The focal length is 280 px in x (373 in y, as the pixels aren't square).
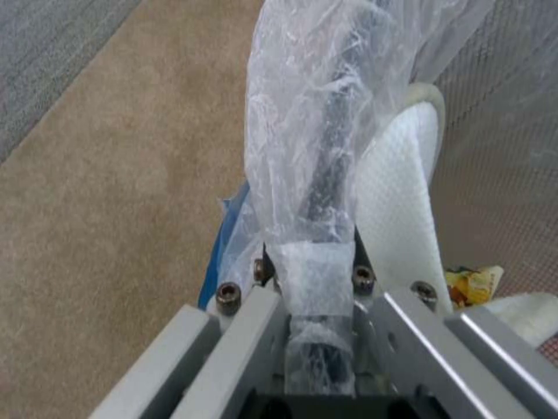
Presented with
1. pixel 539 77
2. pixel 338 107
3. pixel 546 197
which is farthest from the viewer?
pixel 546 197

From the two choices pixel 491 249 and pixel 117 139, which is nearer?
pixel 491 249

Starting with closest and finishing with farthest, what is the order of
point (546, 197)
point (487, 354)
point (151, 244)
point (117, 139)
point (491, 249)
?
1. point (487, 354)
2. point (546, 197)
3. point (491, 249)
4. point (151, 244)
5. point (117, 139)

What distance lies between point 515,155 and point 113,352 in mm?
454

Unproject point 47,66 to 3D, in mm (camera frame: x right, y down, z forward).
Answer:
(-450, -207, 551)

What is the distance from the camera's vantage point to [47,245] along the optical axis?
413 millimetres

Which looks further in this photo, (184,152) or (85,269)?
(184,152)

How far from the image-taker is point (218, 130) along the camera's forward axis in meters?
0.560

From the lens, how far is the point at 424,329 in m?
0.072

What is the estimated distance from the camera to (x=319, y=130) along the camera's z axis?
0.099 meters

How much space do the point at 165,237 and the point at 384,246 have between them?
0.378 metres

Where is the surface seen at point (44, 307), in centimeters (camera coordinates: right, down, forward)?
(-31.6, 10.0, 38.0)

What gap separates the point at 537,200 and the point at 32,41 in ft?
2.680

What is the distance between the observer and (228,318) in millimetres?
95

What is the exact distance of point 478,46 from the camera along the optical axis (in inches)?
6.82

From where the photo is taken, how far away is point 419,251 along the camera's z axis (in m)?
0.154

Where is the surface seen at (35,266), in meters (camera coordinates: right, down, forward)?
(-0.343, 0.061, 0.399)

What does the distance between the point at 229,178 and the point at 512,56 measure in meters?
0.417

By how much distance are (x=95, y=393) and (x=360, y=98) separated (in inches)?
16.24

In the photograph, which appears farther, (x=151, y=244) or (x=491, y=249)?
(x=151, y=244)

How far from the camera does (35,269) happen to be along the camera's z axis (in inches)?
15.60

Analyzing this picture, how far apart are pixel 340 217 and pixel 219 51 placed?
0.649 meters

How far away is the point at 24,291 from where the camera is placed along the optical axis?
38.3 cm
